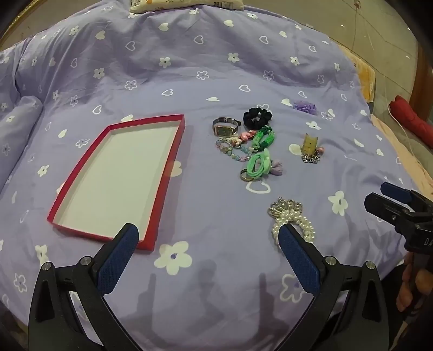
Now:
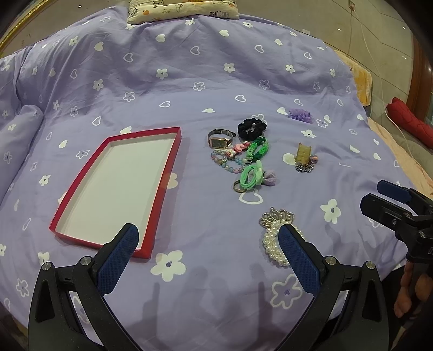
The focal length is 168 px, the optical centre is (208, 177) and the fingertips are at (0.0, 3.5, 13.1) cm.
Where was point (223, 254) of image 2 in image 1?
[231, 245]
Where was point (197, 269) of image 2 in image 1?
[204, 262]
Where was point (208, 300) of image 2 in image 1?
[216, 295]
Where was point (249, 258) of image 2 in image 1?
[257, 249]
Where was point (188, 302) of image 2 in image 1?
[194, 297]
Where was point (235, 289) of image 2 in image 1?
[243, 283]
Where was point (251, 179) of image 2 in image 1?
[258, 167]
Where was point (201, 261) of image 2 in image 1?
[207, 253]
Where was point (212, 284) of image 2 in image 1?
[220, 278]
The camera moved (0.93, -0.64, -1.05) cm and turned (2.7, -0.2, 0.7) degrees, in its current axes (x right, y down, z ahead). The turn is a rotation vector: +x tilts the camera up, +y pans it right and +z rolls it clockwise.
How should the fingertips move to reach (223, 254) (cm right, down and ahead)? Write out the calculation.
In image 1: (231, 245)
Lens distortion: small
Without the rotation = (231, 245) rotated by (-2.7, 0.2, -0.7) degrees = (233, 254)
Parallax in x = 233 - 223 = 10 px
Pixels from centre = 233 - 208 = 25 px
Depth = (focal length * move right - pixels from centre * move ahead) / parallax = (168 * 0.93 - 25 * (-1.05)) / 10 = (156.24 - (-26.25)) / 10 = 182.49 / 10 = 18.2 cm
Right of the camera: about 1.8 cm
Down from the camera: about 9.1 cm
From the fingertips = (right, down, depth) - fingertips = (1.8, 9.1, 18.2) - (0.0, 3.5, 13.1) = (1.8, 5.6, 5.1) cm
Between the fingers? no
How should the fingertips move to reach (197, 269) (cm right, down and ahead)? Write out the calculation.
In image 1: (204, 262)
Lens distortion: too large to triangulate
Depth: about 16.5 cm
Right of the camera: about -1.2 cm
Down from the camera: about 10.2 cm
From the fingertips = (right, down, depth) - fingertips = (-1.2, 10.2, 16.5) - (0.0, 3.5, 13.1) = (-1.2, 6.7, 3.4) cm
Between the fingers? no
